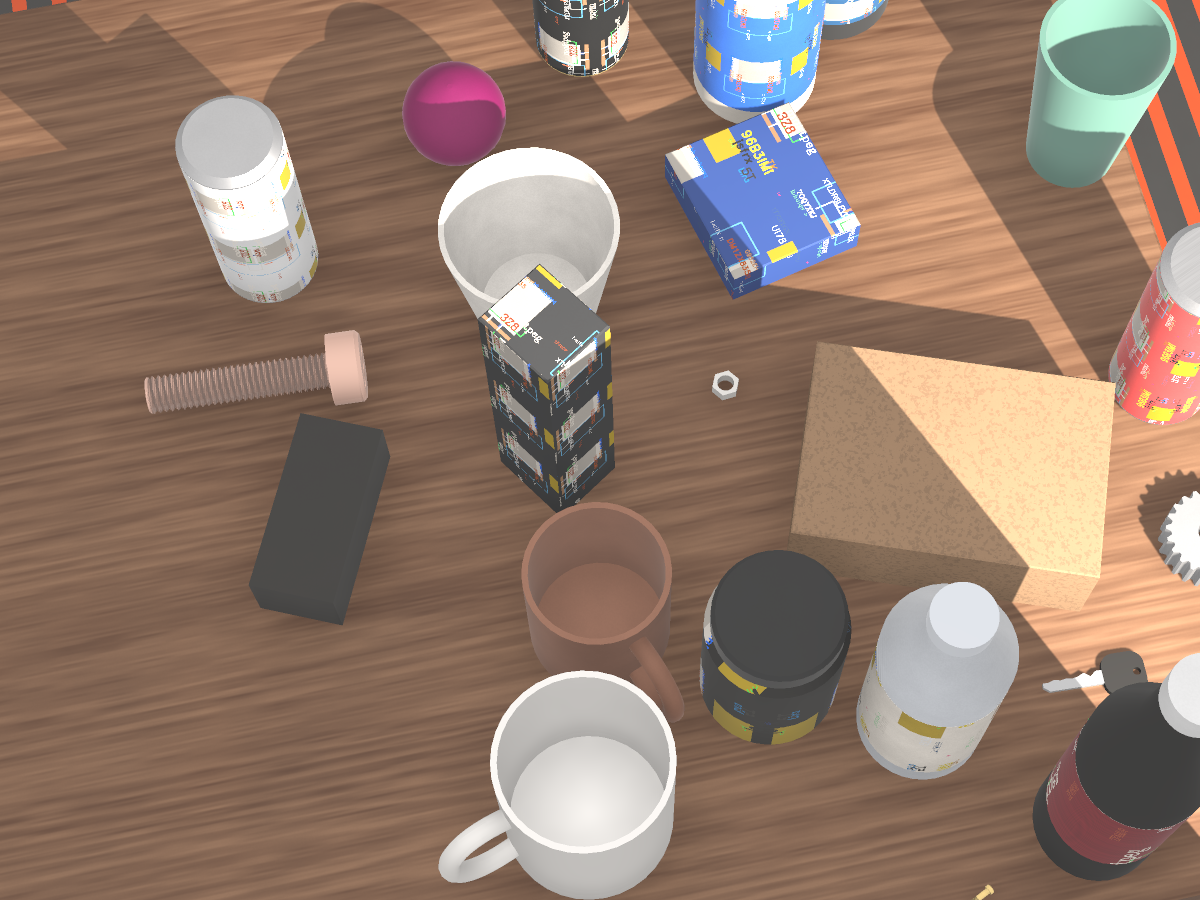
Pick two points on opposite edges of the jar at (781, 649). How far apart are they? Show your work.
True size: about 6.7 cm
Endpoints: (703, 626), (842, 667)
Size in pixels = sqrt((842 - 703)^2 + (667 - 626)^2) = 145 px
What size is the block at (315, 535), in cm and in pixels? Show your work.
True size: about 10.1 cm
Endpoints: (293, 614), (347, 423)
Size in pixels = sqrt((347 - 293)^2 + (614 - 423)^2) = 198 px
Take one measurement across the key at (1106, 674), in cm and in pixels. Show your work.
True size: about 4.9 cm
Endpoints: (1051, 692), (1143, 662)
Size in pixels = sqrt((1143 - 1051)^2 + (692 - 662)^2) = 97 px
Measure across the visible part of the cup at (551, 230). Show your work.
True size: about 9.2 cm
Endpoints: (438, 236), (619, 227)
Size in pixels = sqrt((619 - 438)^2 + (236 - 227)^2) = 181 px
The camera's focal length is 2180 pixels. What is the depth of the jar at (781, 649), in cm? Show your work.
Distance from the camera = focal length * true size / size in pixels = 2180 * 6.7 / 145 = 100.7 cm
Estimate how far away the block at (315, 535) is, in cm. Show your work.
Distance from the camera = focal length * true size / size in pixels = 2180 * 10.1 / 198 = 111.2 cm
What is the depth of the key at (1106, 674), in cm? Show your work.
Distance from the camera = focal length * true size / size in pixels = 2180 * 4.9 / 97 = 110.1 cm
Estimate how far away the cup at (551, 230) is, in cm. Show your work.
Distance from the camera = focal length * true size / size in pixels = 2180 * 9.2 / 181 = 110.8 cm
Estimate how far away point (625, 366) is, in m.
1.163
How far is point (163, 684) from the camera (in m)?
1.101
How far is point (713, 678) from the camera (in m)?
1.029
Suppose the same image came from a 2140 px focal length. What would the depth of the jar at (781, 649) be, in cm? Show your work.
Distance from the camera = focal length * true size / size in pixels = 2140 * 6.7 / 145 = 98.9 cm
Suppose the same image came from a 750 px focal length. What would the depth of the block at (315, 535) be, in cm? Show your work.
Distance from the camera = focal length * true size / size in pixels = 750 * 10.1 / 198 = 38.3 cm
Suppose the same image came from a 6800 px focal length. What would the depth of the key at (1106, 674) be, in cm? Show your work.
Distance from the camera = focal length * true size / size in pixels = 6800 * 4.9 / 97 = 343.5 cm
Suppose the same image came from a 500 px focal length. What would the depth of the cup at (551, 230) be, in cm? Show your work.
Distance from the camera = focal length * true size / size in pixels = 500 * 9.2 / 181 = 25.4 cm
